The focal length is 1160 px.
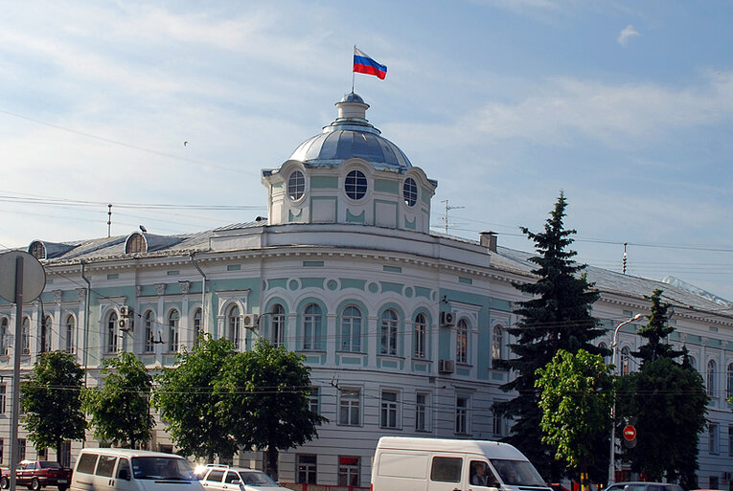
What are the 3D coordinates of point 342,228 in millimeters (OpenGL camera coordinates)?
(-1014, 730, -49310)

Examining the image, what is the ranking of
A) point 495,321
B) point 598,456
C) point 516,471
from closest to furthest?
point 516,471, point 598,456, point 495,321

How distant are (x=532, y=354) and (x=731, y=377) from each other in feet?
90.2

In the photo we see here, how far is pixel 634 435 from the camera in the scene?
42512 millimetres

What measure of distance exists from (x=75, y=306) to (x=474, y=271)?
65.5 feet

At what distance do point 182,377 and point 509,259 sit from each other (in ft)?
74.7

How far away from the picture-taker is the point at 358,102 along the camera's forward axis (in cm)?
5404

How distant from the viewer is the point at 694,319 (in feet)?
220

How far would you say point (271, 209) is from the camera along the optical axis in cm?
5281

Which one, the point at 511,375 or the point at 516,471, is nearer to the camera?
the point at 516,471

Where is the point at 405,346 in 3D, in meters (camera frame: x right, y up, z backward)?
(1.71, -4.42, -50.69)

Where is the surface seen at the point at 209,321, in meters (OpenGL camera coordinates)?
(-7.09, -3.41, -52.54)

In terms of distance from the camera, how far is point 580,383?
41718 mm

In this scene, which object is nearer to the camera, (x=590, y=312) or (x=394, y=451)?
(x=394, y=451)

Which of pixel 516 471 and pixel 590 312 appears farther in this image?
pixel 590 312

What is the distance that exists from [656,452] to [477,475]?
2376cm

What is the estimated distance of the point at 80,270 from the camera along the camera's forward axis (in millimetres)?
57310

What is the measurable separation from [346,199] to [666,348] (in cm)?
1562

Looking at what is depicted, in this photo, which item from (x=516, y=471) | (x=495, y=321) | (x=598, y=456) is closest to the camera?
(x=516, y=471)

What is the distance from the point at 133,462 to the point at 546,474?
985 inches

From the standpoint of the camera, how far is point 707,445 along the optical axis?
68068 mm

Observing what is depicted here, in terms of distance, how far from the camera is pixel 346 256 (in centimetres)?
4932

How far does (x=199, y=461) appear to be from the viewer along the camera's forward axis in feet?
165
